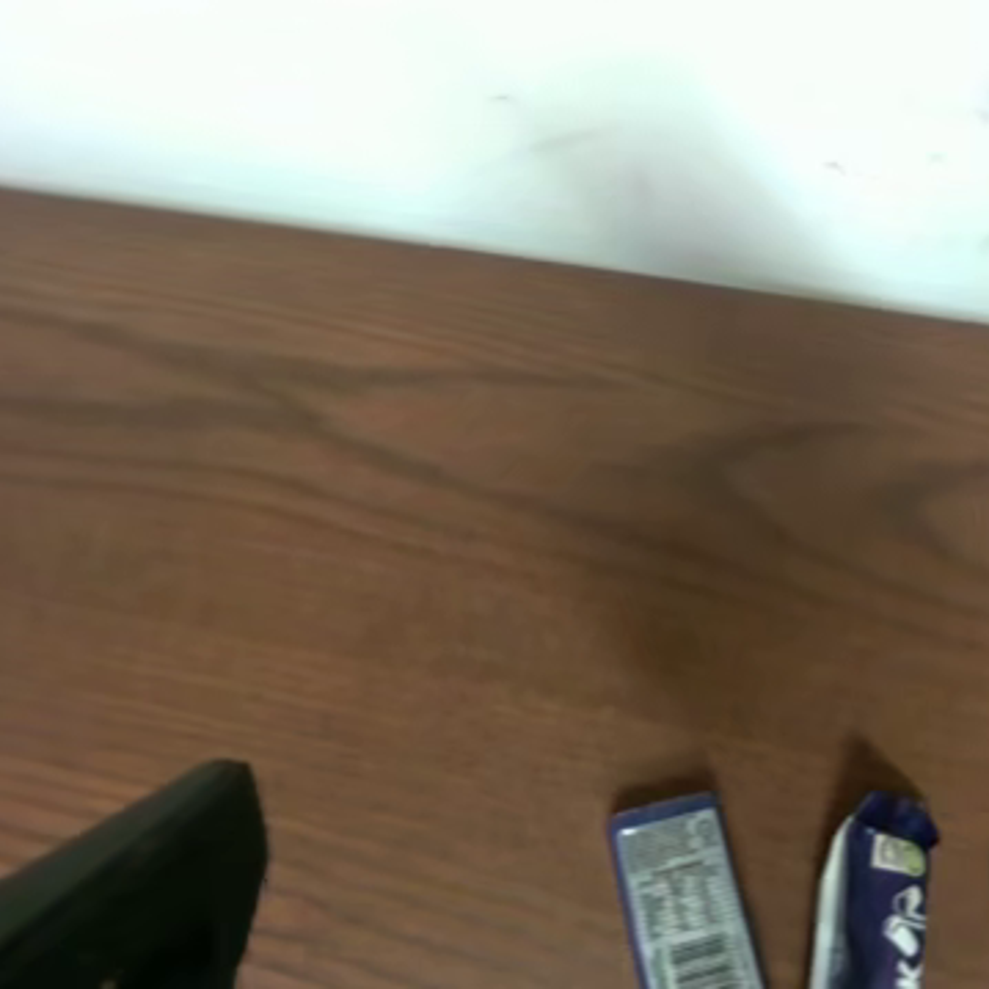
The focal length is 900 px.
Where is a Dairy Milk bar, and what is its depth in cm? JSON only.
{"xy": [877, 893], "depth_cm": 28.9}
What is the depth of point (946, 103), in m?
0.363
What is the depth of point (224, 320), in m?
0.430
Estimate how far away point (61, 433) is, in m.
0.404
